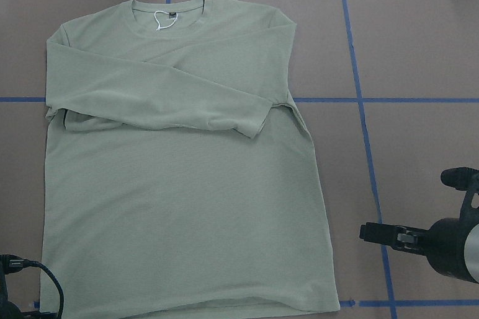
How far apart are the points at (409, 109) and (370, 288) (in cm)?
38.1
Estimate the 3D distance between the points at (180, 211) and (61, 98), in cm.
32.2
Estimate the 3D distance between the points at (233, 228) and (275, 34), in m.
0.435
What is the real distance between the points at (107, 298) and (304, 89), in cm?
57.0
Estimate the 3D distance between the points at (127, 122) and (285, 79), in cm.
33.8
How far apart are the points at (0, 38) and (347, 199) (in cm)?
79.3
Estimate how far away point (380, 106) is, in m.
0.898
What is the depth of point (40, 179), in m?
0.832
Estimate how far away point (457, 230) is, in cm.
51.4
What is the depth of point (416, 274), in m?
0.786
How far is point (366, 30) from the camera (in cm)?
97.0
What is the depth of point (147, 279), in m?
0.768
